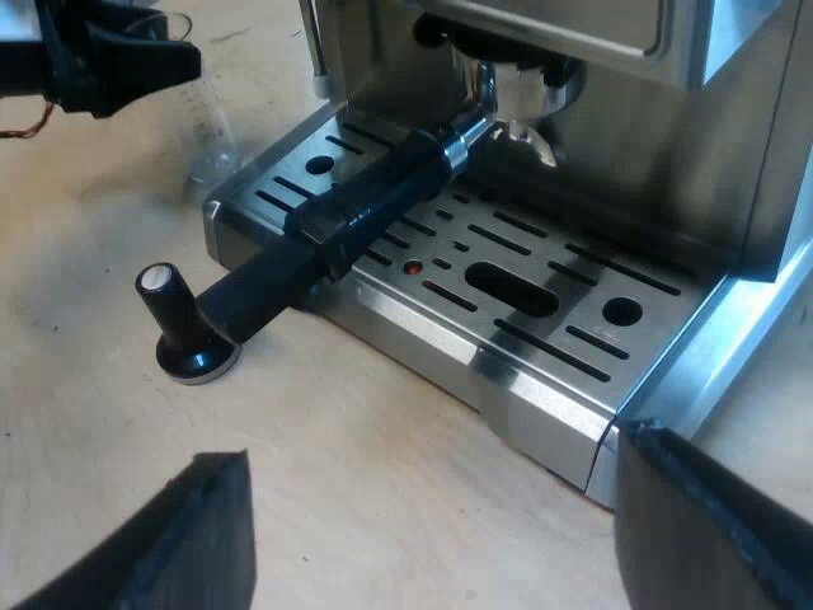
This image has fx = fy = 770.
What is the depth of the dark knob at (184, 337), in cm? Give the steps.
True span ≈ 7.4 cm
Opposite edges: (137, 278), (215, 376)
Apparent span = √((215 − 137)² + (376 − 278)²) = 125 px
Distance = focal length × true span / apparent span = 770 × 7.4 / 125 = 45.6 cm
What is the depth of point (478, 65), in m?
0.32
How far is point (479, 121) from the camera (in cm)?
33.5
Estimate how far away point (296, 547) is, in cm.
39.3
